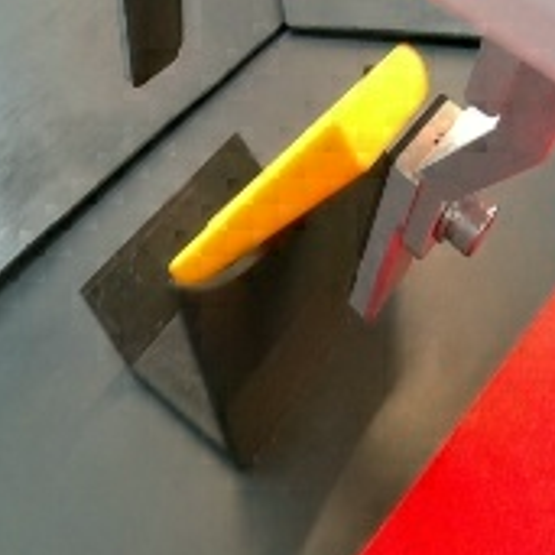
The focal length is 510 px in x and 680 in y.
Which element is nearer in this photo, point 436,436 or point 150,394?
point 436,436

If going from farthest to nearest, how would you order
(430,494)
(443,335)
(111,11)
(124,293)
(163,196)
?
1. (111,11)
2. (163,196)
3. (124,293)
4. (443,335)
5. (430,494)

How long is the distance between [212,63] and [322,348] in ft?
0.933

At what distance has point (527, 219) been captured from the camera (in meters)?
0.259

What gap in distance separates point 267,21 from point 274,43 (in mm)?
21

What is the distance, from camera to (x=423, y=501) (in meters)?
0.130

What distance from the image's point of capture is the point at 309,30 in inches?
18.52

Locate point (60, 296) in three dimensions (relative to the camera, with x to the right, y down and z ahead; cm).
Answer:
(-14.1, 1.0, 31.5)

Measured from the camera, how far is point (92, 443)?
0.235 meters

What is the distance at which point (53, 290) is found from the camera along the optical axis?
12.65 inches

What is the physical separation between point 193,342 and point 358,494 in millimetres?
75

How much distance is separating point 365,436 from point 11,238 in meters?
0.271

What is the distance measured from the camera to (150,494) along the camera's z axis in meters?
0.211

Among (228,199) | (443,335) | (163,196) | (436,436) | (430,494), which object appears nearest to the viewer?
(430,494)

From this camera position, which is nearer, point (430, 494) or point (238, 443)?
point (430, 494)

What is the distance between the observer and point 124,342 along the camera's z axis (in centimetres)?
25.1

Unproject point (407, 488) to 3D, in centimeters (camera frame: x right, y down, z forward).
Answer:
(4.6, 5.7, 19.0)

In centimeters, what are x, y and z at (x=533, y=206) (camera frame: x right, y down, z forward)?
(12.4, -2.6, 26.3)

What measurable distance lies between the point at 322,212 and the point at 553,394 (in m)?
0.098

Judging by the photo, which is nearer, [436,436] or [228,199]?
[436,436]

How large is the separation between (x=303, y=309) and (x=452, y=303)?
7.0 centimetres

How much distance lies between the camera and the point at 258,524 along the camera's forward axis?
0.634 ft

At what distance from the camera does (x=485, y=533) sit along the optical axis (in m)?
0.123
